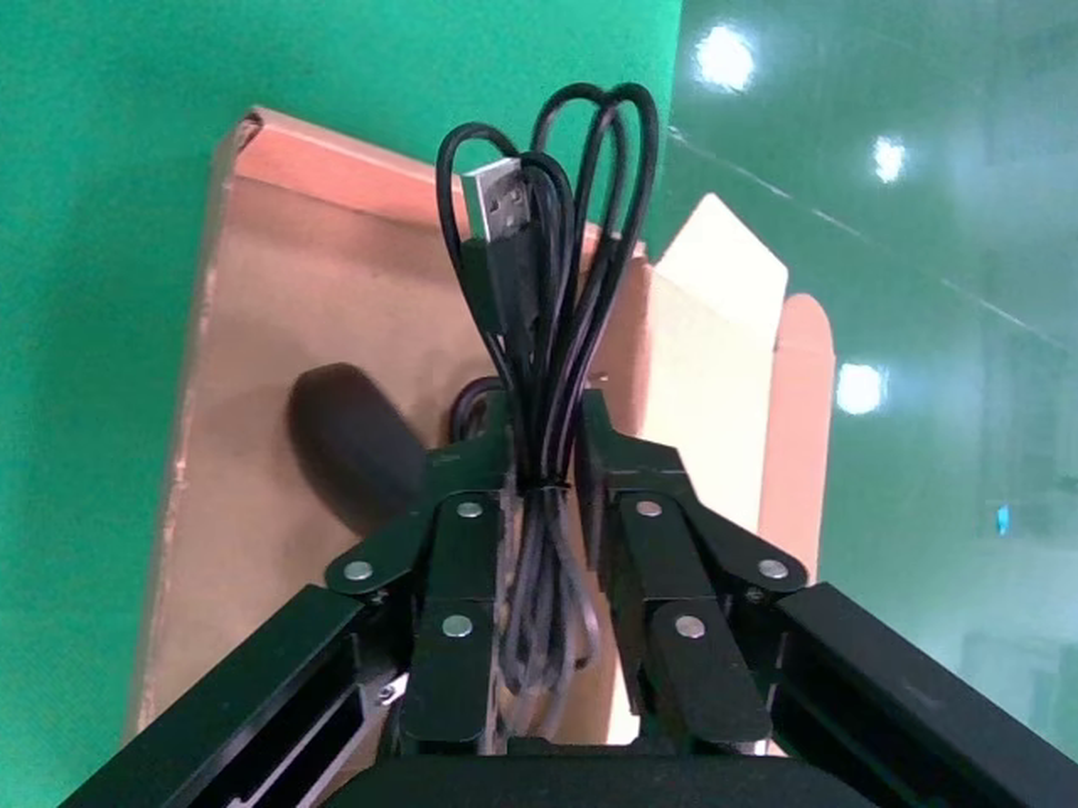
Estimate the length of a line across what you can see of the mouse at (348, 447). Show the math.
True span ≈ 4.3 cm
Edges: (308, 479), (396, 410)
Apparent span = √((396 - 308)² + (479 - 410)²) = 112 px
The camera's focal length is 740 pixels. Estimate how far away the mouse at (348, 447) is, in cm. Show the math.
Depth = focal length · true span / apparent span = 740 · 4.3 / 112 = 28.4 cm
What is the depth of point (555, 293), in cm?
13.7
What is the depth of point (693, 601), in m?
0.09
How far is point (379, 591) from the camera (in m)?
0.10
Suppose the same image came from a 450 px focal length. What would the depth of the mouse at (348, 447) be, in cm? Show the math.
Depth = focal length · true span / apparent span = 450 · 4.3 / 112 = 17.3 cm
